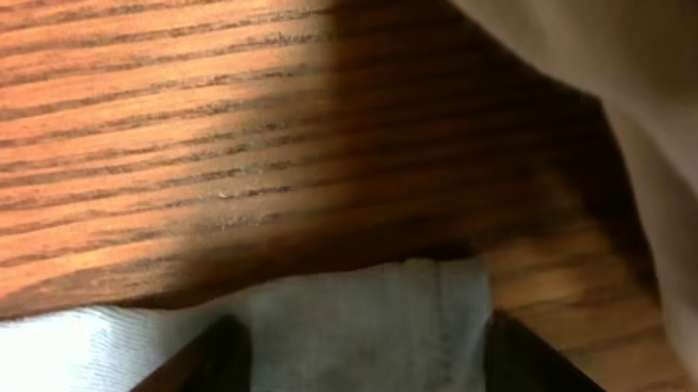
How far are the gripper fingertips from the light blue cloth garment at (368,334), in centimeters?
That's about 0.2cm.
